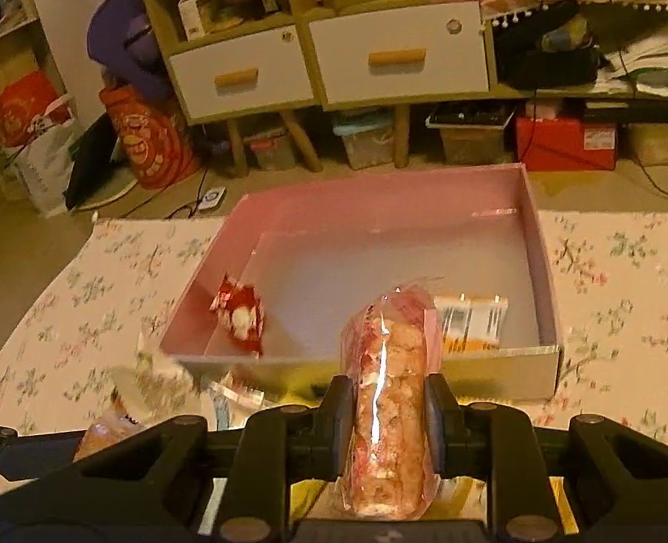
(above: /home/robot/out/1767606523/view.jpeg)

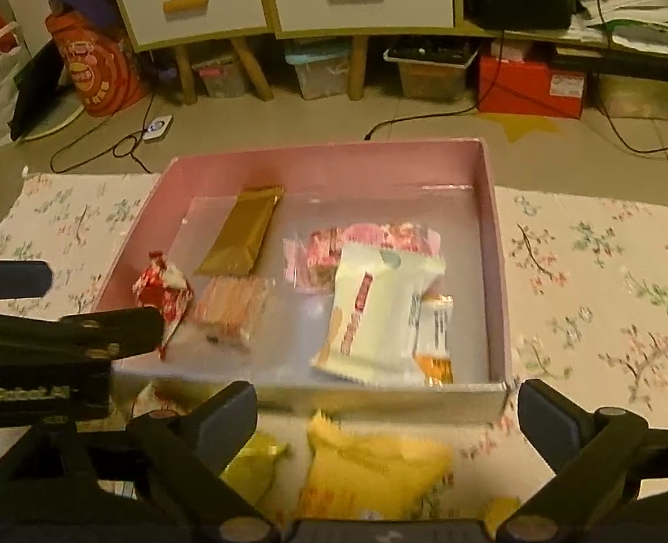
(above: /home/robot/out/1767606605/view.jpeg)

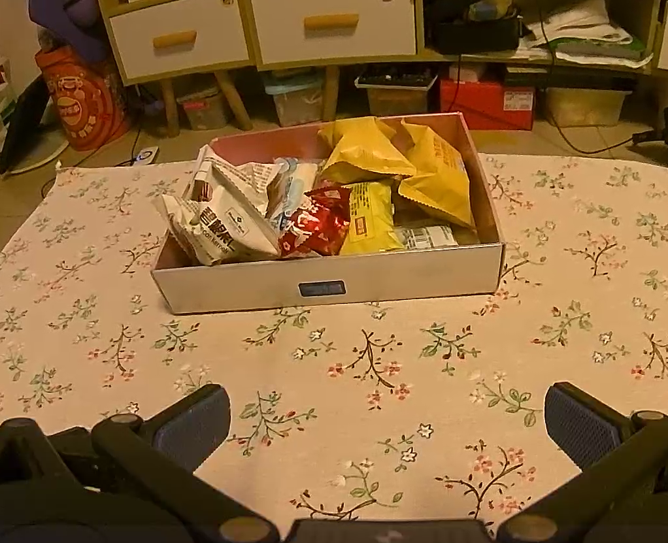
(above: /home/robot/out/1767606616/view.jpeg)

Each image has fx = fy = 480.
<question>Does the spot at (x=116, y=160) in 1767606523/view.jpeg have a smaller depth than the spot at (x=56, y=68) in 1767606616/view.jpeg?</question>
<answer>Nope.</answer>
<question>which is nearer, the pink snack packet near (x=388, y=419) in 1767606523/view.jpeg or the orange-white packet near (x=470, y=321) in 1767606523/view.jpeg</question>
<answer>pink snack packet</answer>
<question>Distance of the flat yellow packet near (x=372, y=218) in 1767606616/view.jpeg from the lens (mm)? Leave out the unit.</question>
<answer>346</answer>
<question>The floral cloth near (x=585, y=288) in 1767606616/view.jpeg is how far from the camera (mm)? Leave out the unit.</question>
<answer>331</answer>
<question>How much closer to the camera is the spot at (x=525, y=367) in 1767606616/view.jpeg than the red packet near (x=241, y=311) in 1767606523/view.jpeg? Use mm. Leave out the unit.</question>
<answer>44</answer>
